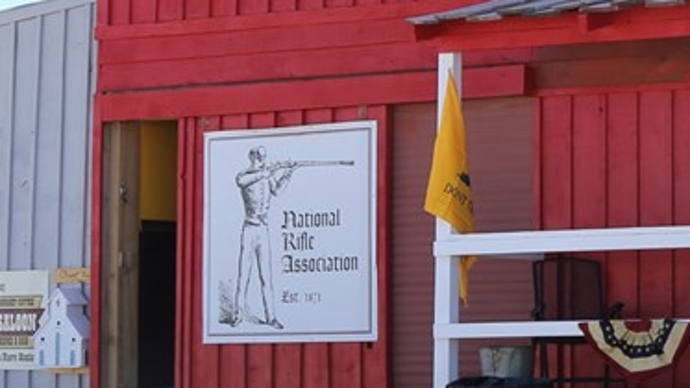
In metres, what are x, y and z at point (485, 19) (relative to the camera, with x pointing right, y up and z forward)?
(0.84, 1.04, 12.57)

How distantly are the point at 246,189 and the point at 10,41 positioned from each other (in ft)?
9.33

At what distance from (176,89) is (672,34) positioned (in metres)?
4.55

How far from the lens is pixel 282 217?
14.9 metres

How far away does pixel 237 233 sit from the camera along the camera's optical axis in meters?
15.1

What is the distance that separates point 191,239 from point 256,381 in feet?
3.84

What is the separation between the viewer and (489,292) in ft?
46.4

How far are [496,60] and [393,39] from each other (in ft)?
2.67

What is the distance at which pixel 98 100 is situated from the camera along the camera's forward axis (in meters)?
15.9

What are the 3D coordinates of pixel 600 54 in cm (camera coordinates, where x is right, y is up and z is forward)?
(167, 91, 1380)

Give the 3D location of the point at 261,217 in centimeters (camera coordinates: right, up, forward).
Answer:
(-59, -16, 1502)

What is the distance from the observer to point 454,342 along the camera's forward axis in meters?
13.1

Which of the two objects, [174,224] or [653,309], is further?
[174,224]

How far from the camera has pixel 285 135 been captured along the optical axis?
15.0 meters

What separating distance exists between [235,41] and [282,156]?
37.9 inches

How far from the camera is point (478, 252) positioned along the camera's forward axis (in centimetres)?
1286

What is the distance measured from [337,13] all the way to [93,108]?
2265 mm

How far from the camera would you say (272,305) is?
14.9m

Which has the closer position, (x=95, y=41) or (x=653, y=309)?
(x=653, y=309)

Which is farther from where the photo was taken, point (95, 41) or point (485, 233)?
point (95, 41)

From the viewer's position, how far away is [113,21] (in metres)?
15.9
